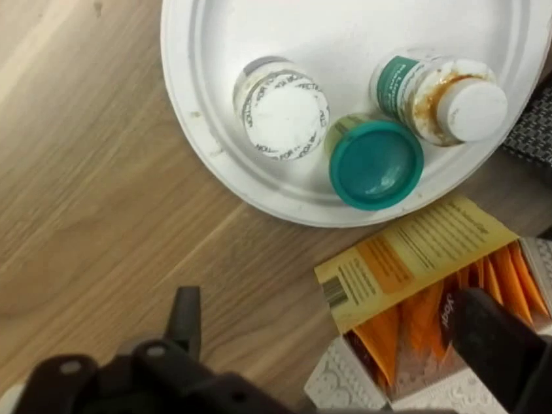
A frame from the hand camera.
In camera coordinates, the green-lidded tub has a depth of 26.5 cm.
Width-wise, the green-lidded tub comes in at 5.1 cm.
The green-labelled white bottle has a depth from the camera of 25.1 cm.
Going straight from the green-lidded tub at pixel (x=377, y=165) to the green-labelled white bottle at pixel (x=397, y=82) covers 4.4 cm.
